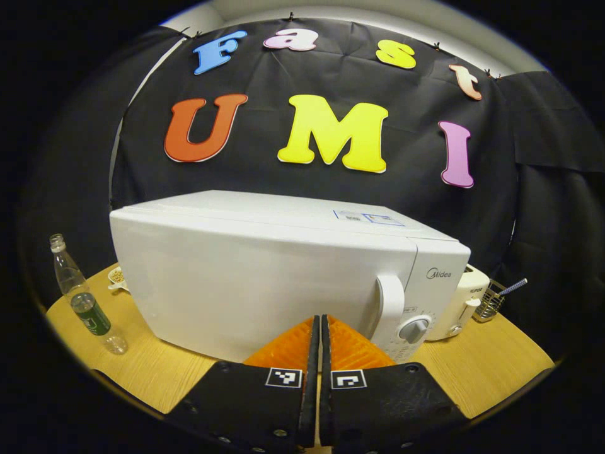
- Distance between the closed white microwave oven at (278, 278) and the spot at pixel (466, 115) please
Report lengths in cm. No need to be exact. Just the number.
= 94
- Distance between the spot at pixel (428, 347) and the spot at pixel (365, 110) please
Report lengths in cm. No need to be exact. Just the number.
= 75
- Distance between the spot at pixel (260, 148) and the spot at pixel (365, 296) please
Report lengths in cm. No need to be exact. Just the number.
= 56
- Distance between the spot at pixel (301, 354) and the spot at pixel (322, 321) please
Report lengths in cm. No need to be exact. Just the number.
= 4
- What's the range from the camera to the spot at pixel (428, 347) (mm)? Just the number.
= 248
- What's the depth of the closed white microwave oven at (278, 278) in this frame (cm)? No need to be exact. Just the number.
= 15
